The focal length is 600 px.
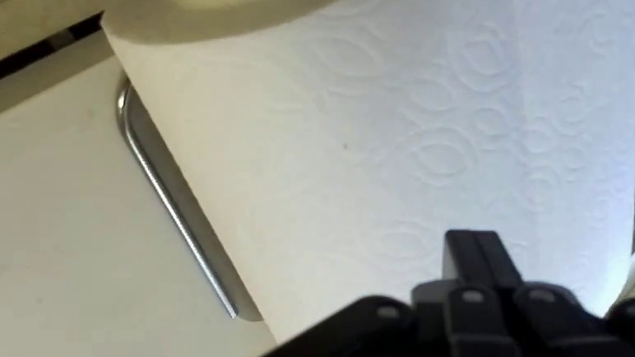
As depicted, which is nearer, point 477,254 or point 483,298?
point 483,298

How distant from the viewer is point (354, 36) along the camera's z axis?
0.594ft

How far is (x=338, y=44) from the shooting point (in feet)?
0.591

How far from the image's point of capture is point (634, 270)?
1.750 ft

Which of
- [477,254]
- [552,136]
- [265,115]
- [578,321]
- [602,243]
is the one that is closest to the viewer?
[578,321]

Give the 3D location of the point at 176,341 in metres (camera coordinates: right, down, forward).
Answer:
(-0.081, 0.094, 0.349)

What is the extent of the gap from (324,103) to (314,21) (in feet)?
0.082

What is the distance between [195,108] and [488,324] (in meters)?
0.123

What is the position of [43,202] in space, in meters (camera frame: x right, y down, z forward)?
(-0.123, 0.011, 0.282)

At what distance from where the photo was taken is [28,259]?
285mm

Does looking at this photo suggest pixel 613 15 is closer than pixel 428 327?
No

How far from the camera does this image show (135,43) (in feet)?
0.636

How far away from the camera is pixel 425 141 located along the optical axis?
21.0 cm

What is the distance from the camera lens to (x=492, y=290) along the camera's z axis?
0.127 meters

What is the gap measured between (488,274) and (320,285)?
0.354 ft

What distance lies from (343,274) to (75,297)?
15.0cm

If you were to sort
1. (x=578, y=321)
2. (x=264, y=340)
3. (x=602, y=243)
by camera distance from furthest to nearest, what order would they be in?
(x=264, y=340) > (x=602, y=243) > (x=578, y=321)

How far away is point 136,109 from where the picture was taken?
0.290 m

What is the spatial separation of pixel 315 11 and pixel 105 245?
0.185 m

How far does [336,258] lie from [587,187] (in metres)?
0.145

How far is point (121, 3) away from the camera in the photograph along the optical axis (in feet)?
0.712

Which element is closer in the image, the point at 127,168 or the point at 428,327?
the point at 428,327

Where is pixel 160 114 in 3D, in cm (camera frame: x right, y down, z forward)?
(-5.4, -2.2, 21.4)
